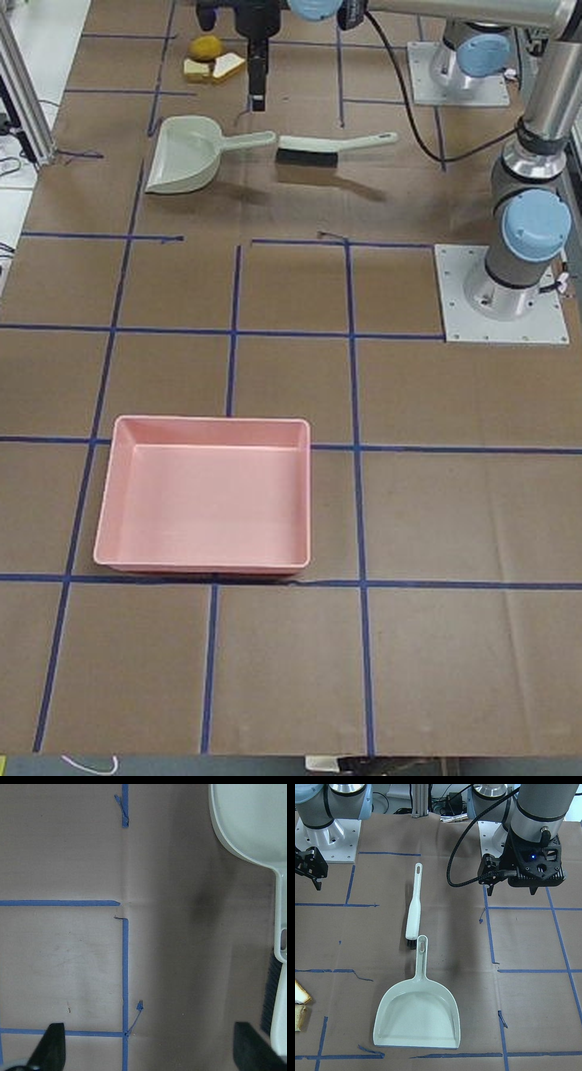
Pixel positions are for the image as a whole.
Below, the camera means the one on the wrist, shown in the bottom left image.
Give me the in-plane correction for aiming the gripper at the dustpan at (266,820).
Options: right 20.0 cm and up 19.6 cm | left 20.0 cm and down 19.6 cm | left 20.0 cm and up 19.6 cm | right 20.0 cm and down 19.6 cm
right 20.0 cm and up 19.6 cm
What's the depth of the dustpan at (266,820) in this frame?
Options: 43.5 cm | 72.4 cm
43.5 cm
